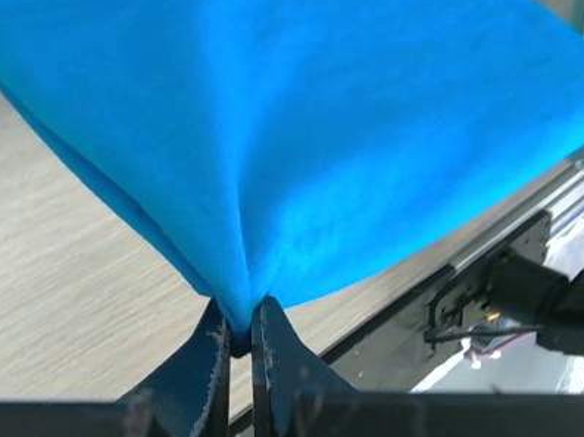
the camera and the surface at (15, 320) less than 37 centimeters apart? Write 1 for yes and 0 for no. 1
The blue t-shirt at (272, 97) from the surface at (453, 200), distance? 7.3 centimeters
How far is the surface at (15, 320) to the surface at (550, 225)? 56.1 centimeters
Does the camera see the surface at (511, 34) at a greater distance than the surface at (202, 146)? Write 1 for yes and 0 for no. 1
